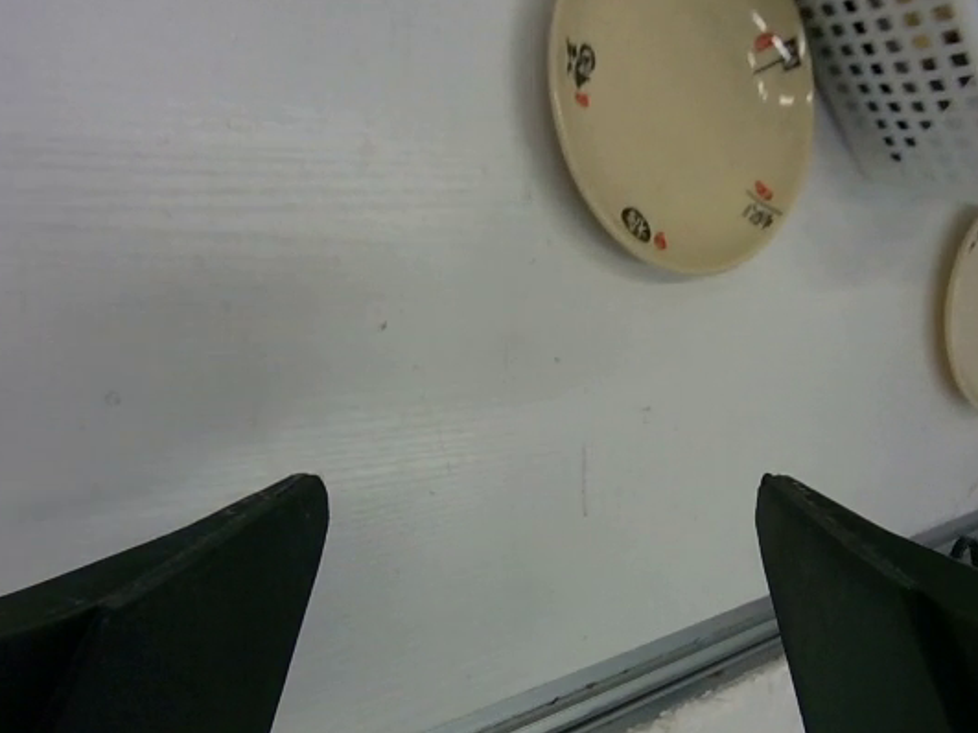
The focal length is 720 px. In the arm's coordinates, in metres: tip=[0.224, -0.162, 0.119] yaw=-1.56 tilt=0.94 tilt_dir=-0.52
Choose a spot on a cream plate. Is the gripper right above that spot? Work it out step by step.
Cream plate: pixel (678, 56)
Spot straight below the gripper: (345, 426)
Error right in the image ≈ 0.151 m
Error up in the image ≈ 0.153 m
Image right, in the arm's axes = (cos(yaw), sin(yaw)) = (cos(-1.56), sin(-1.56)) = (0.011, -1.000)
Image up, in the arm's axes = (-sin(yaw), cos(yaw)) = (1.000, 0.011)
Move = error right * image right + error up * image up = 0.151 * (0.011, -1.000) + 0.153 * (1.000, 0.011) = (0.155, -0.149) m
New position = tip + move = (0.224, -0.162) + (0.155, -0.149) = (0.379, -0.311) m
Distance to move = sqrt(0.155^2 + (-0.149)^2) = 0.215 m
Lined up (within 0.02 m)? 0.215 >= 0.02, so no
